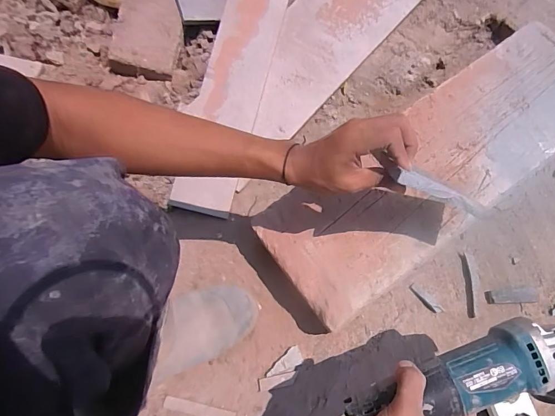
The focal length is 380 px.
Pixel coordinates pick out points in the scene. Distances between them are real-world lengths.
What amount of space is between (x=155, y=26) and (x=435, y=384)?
748 mm

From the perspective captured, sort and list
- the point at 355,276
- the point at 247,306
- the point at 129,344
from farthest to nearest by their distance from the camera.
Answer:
the point at 247,306 > the point at 355,276 > the point at 129,344

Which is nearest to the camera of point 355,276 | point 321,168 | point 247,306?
point 321,168

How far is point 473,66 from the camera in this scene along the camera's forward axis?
0.61 metres

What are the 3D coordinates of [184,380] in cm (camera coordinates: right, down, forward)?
(-13.7, 26.4, 58.7)

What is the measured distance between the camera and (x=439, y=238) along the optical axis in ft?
1.65

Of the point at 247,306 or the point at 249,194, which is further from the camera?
the point at 249,194

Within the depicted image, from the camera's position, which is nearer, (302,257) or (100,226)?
(100,226)

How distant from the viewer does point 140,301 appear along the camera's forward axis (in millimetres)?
227

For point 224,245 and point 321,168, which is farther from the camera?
point 224,245

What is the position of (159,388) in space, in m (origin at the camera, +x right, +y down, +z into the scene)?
(-0.173, 0.274, 0.584)

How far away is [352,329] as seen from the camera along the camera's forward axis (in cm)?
56.8

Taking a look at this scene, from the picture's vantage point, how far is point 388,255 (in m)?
0.51

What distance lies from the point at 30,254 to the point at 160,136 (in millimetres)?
237

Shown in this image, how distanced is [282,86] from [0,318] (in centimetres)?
61.9

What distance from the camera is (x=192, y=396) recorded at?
57.4 centimetres

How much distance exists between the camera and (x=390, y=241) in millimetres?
512

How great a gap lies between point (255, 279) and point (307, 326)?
0.12 metres

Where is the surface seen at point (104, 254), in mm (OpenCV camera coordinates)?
(-85, 25, 207)

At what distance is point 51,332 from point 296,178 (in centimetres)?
26.6

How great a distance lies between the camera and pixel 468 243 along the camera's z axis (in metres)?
0.59

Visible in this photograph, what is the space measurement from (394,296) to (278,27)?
53.4 cm

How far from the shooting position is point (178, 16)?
0.76 m
